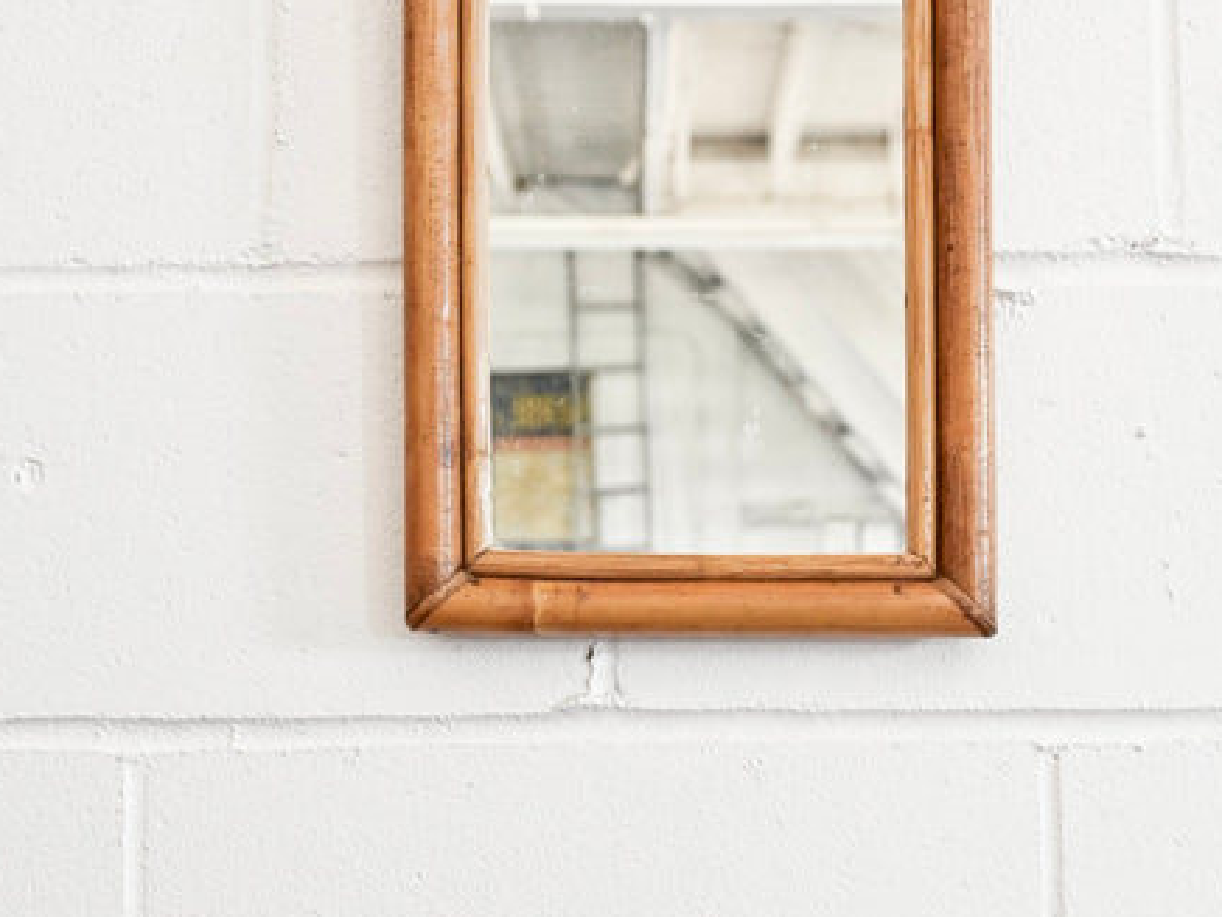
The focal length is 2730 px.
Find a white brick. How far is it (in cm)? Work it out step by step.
Pixel: (1038, 46)
Opposite edges: (281, 54), (1147, 37)
Size in pixels = sqrt((1147 - 281)**2 + (54 - 37)**2) = 866 px
Real size ~ 39.5 cm
Distance from the camera = focal length * real size / size in pixels = 2730 * 39.5 / 866 = 124.5 cm
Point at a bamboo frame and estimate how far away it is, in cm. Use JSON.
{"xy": [931, 222], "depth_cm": 122.4}
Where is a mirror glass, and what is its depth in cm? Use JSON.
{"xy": [699, 234], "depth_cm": 123.6}
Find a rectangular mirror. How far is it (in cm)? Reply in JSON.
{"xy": [696, 228], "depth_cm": 123.6}
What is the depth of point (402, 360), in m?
1.237
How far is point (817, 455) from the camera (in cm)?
122.4
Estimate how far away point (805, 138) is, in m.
1.234
